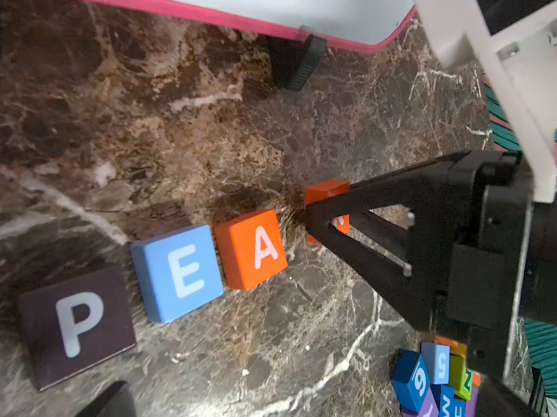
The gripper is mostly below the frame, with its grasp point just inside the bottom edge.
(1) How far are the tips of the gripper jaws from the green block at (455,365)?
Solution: 292 millimeters
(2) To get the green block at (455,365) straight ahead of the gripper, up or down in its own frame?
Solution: down
